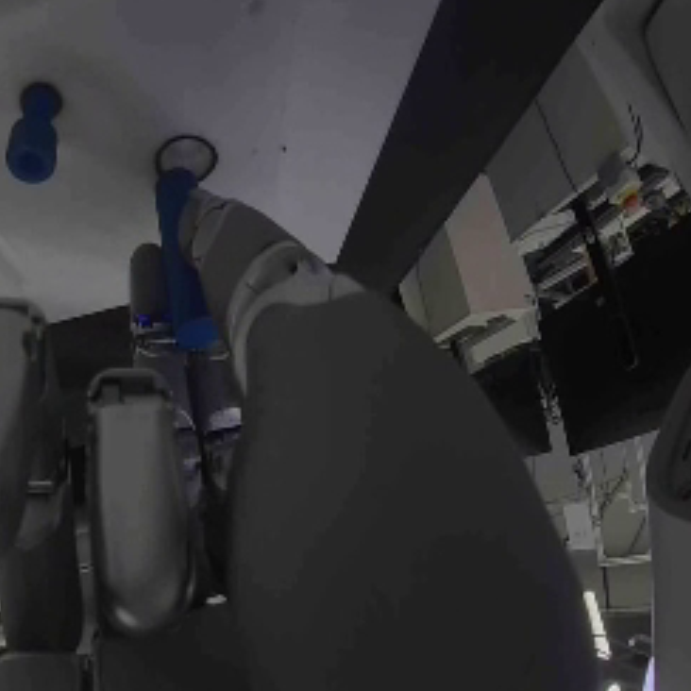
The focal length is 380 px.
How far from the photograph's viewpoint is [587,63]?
70.5 centimetres

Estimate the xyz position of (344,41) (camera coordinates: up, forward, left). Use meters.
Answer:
(0.077, 0.107, -0.002)

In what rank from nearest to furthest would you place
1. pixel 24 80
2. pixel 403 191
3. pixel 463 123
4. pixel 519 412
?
pixel 24 80 < pixel 463 123 < pixel 403 191 < pixel 519 412

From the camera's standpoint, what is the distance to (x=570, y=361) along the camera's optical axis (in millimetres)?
1003

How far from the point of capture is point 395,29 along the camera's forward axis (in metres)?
0.109

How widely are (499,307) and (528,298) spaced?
0.212 metres

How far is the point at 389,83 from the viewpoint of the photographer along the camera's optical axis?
0.424 feet

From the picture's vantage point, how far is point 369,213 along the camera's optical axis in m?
0.208

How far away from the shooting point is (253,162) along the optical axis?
13.5 cm

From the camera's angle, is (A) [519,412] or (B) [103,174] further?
(A) [519,412]

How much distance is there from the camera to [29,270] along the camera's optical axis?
0.133 m

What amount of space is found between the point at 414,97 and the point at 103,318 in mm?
202

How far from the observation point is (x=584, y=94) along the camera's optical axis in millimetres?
730

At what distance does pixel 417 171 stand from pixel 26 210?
0.574 feet

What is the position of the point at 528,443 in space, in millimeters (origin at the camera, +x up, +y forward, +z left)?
(-304, 1437, -742)

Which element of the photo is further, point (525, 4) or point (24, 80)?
point (525, 4)

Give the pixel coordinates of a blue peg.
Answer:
(185, 273)

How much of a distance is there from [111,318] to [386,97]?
0.624 ft
